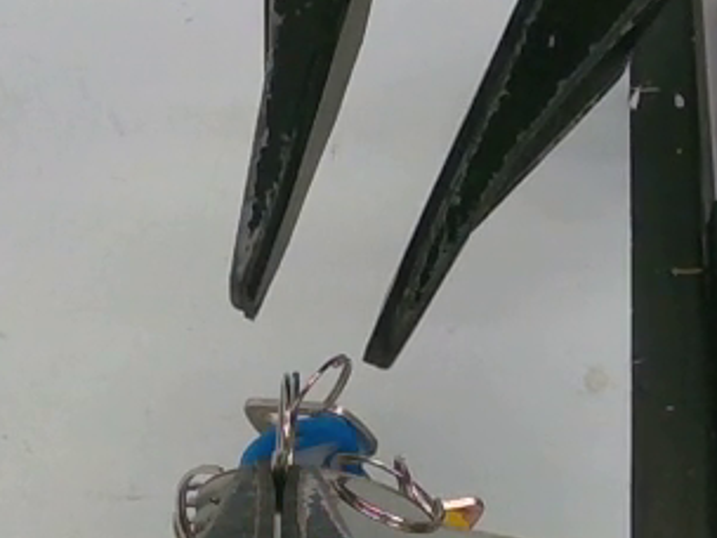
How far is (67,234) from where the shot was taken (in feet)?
1.73

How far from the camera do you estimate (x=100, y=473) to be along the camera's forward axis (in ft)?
1.41

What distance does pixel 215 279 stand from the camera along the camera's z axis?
0.50m

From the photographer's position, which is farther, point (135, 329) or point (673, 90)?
point (673, 90)

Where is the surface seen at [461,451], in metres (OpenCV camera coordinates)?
(0.047, 0.085, 0.423)

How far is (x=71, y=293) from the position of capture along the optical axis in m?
0.50

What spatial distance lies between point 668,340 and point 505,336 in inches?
3.09

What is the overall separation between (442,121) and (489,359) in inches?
6.60

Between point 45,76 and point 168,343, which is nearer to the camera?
point 168,343

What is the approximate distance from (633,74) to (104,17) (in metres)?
0.35

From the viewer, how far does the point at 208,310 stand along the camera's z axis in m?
0.48

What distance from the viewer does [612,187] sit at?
0.52m

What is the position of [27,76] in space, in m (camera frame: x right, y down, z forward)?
(-0.224, -0.129, 0.623)

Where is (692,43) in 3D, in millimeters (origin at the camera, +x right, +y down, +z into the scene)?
(200, -134, 590)

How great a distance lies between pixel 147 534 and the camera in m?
0.41

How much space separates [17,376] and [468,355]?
233 millimetres

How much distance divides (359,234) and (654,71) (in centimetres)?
21.0

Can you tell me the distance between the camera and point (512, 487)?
1.345ft

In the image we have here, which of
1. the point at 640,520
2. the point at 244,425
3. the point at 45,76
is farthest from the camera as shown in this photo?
the point at 45,76

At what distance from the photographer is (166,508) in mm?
413

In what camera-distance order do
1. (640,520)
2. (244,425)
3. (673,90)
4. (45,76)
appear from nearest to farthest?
(640,520) → (244,425) → (673,90) → (45,76)

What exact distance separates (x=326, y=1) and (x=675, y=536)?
325 mm

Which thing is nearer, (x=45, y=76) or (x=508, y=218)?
(x=508, y=218)
